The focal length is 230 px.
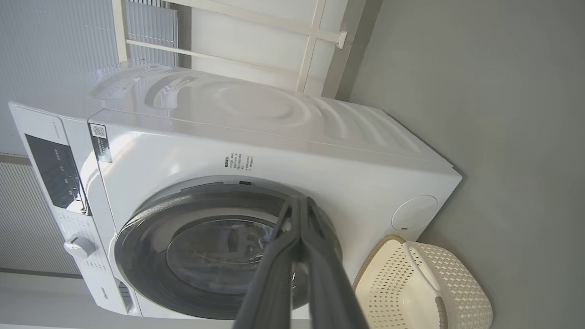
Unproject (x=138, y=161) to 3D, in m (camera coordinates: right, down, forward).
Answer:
(-0.247, -0.005, 0.363)

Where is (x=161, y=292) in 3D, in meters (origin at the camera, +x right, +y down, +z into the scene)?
(-0.291, 0.285, 0.501)

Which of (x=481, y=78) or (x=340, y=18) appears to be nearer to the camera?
(x=481, y=78)

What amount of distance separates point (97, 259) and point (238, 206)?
1.221ft

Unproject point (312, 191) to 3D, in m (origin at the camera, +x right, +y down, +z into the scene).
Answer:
(0.038, 0.049, 0.426)

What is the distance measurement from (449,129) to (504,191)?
0.597ft

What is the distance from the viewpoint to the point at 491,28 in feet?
1.415

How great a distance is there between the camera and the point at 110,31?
3.015 ft

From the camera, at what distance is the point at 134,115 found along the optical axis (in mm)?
366

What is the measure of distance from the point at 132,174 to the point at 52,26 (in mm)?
1060

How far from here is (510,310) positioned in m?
0.344

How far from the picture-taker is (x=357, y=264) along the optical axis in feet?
1.858

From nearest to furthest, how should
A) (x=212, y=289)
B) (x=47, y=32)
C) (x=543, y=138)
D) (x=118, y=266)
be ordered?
(x=543, y=138) → (x=118, y=266) → (x=212, y=289) → (x=47, y=32)

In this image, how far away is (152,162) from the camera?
0.367 m

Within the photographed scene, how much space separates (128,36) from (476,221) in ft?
4.356

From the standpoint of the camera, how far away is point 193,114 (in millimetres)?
414

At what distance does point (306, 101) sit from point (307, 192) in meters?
0.301

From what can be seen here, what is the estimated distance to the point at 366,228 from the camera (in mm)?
496

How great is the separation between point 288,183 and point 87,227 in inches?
15.93

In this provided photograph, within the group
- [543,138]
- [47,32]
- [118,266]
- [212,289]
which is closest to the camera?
[543,138]

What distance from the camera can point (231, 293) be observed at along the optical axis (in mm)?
596

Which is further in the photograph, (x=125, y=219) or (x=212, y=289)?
(x=212, y=289)

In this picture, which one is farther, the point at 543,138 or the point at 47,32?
the point at 47,32
